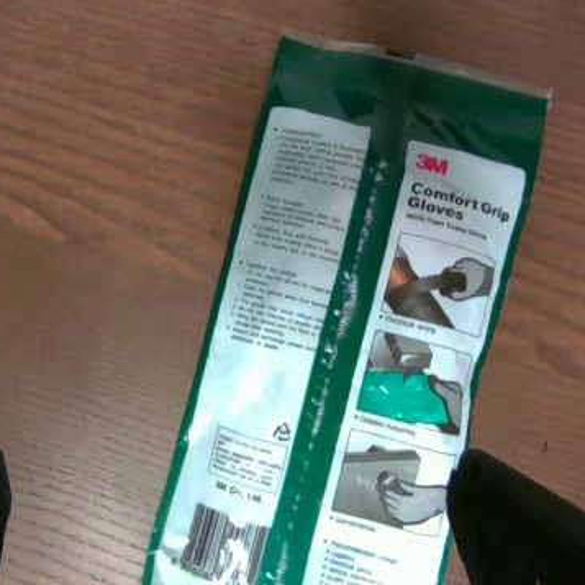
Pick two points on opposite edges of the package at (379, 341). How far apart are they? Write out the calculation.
Physical size: about 12.8 cm
Endpoints: (215, 303), (480, 365)
Size in the image = sqrt((480 - 215)^2 + (365 - 303)^2) = 272 px
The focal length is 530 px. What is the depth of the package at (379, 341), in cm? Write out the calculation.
Distance from the camera = focal length * physical size / size in the image = 530 * 12.8 / 272 = 24.9 cm
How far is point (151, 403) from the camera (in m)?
0.27
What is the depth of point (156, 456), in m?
0.26
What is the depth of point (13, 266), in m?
0.27
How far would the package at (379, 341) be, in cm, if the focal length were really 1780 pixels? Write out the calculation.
Distance from the camera = focal length * physical size / size in the image = 1780 * 12.8 / 272 = 83.8 cm
